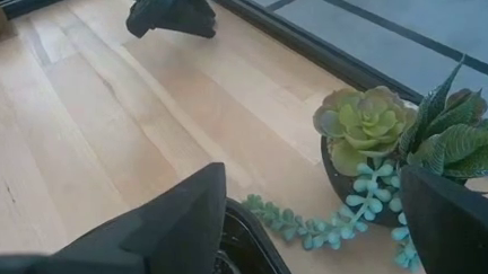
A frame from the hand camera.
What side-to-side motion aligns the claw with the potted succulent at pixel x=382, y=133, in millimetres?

Right: 53 mm.

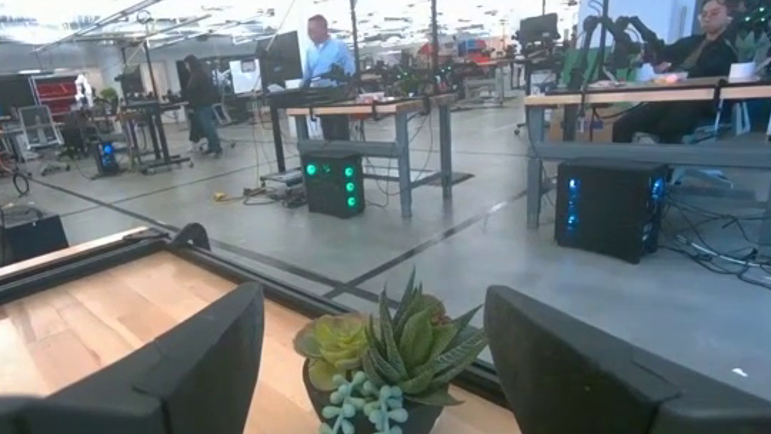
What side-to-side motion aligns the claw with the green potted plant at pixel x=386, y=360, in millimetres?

Right: 24 mm.

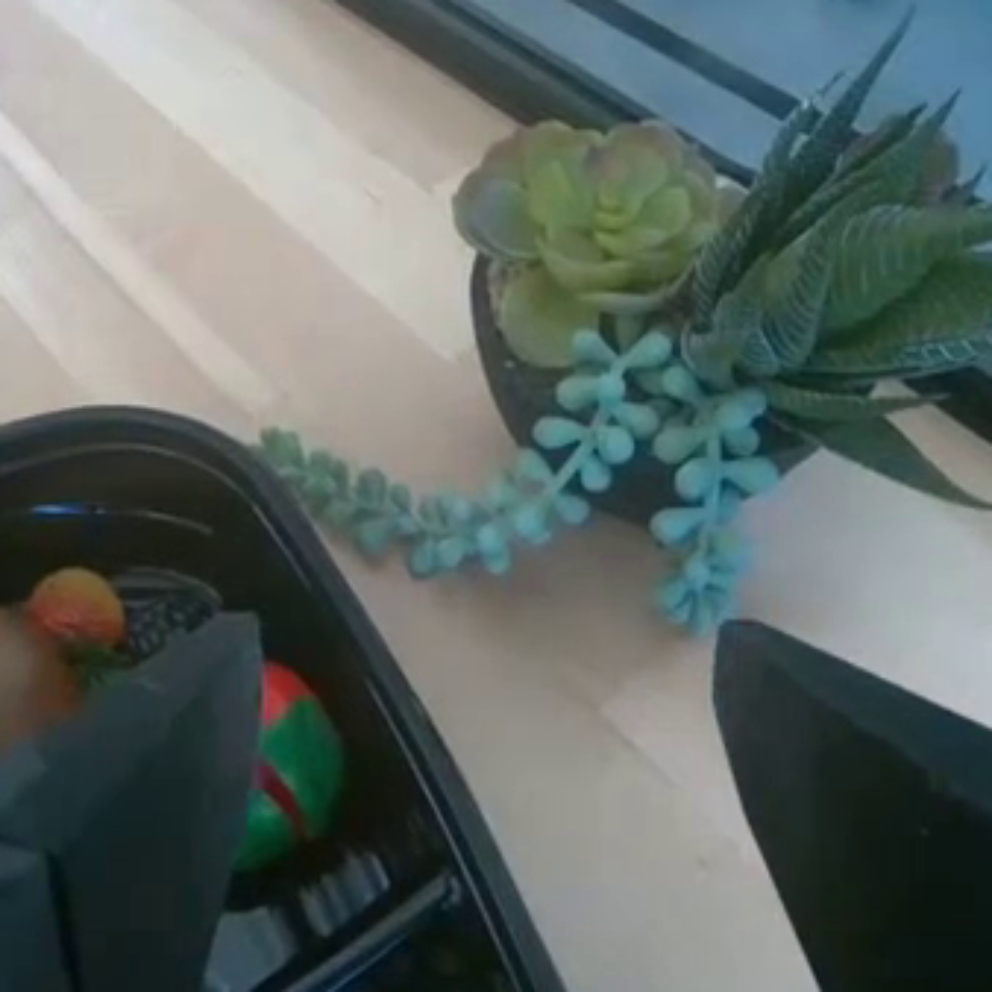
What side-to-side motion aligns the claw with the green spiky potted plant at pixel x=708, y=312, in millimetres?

Right: 53 mm.

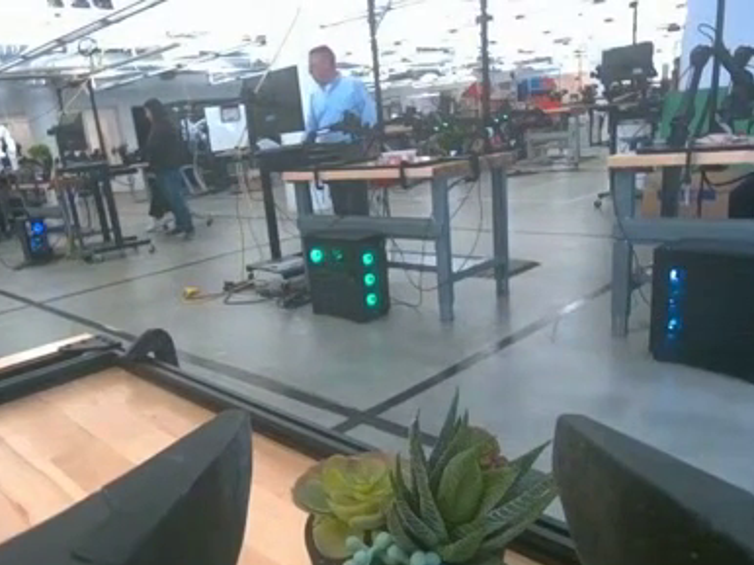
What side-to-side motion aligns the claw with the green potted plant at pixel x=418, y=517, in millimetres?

Right: 24 mm.

